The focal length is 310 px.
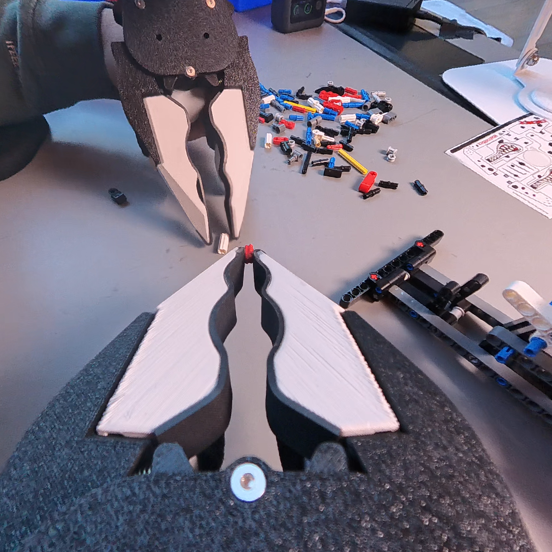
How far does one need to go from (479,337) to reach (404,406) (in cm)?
17.3

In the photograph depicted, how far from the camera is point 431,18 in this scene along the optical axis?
501 mm

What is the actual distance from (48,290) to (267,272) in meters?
0.187

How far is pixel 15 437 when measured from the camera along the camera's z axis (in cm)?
15.6

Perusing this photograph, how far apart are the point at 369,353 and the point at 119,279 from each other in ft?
0.643

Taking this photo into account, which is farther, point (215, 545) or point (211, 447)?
point (211, 447)

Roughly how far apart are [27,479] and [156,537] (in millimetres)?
28

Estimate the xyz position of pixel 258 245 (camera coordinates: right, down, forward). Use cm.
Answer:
(-1.6, -2.3, 24.5)

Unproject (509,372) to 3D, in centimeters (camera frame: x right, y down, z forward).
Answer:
(12.6, 5.3, 17.8)

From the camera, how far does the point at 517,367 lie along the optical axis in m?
0.183

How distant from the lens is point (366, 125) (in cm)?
33.7

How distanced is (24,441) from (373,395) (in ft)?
0.242

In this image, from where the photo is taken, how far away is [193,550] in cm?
4.2

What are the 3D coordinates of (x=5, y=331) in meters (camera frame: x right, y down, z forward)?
(-0.180, 0.038, 0.190)

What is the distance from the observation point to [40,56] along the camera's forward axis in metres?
0.238

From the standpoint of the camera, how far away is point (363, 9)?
0.501 metres

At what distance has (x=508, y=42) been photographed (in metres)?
1.113

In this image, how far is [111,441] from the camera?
0.190ft

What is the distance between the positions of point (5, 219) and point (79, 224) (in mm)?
65

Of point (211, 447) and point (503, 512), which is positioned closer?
point (503, 512)
